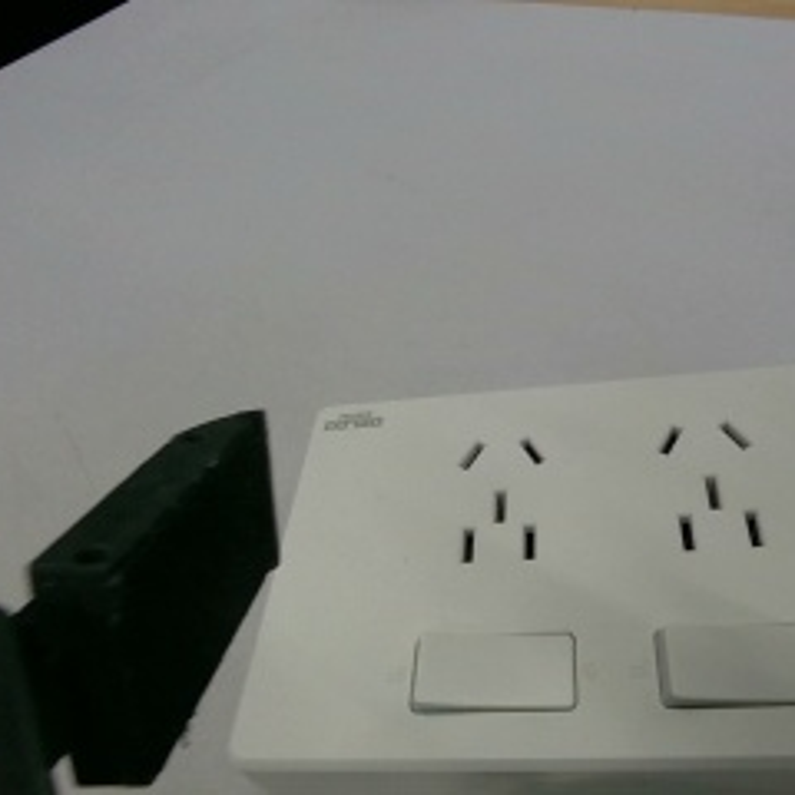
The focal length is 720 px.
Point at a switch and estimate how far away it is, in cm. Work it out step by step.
Location: (753, 664)
Edge pixels: (750, 628), (752, 704)
Apparent size = √((752 − 750)² + (704 − 628)²) = 76 px
Physical size ≈ 1.2 cm
Distance from the camera = focal length × physical size ÷ apparent size = 720 × 1.2 ÷ 76 = 11.4 cm
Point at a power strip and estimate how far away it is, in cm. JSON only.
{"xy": [571, 617], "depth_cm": 13.3}
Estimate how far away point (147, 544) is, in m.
0.07
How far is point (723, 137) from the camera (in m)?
0.28
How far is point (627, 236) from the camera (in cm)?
24.5
